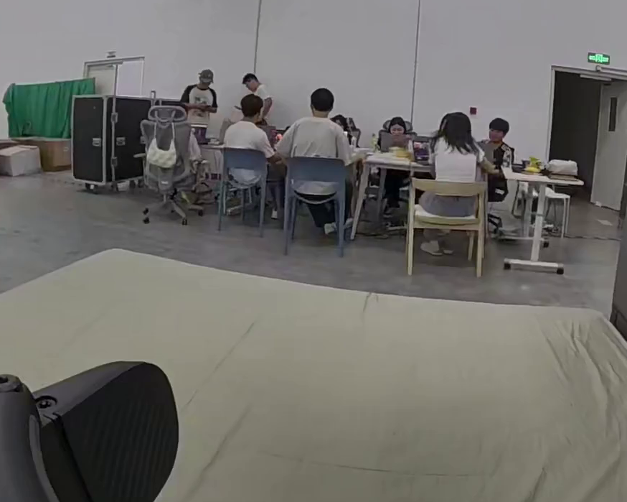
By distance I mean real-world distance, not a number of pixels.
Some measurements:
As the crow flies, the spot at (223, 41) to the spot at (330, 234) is 4.30 m.
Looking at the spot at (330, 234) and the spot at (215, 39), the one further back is the spot at (215, 39).
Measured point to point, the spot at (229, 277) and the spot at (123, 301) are 0.42 m apart.
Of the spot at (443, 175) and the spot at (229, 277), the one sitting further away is the spot at (443, 175).
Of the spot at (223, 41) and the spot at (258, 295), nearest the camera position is the spot at (258, 295).
